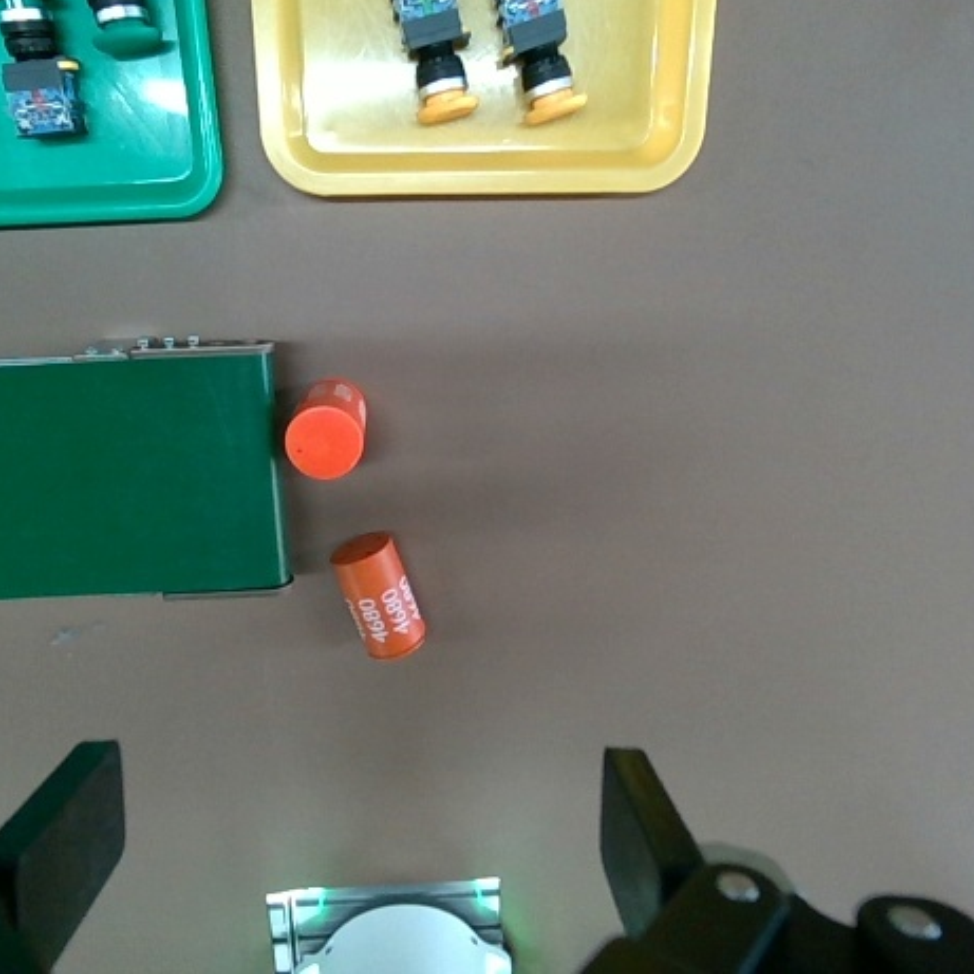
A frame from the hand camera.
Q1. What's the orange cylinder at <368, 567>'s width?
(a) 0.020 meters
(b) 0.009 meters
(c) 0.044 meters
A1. c

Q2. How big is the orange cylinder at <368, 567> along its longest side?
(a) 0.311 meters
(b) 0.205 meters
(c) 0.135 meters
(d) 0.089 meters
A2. d

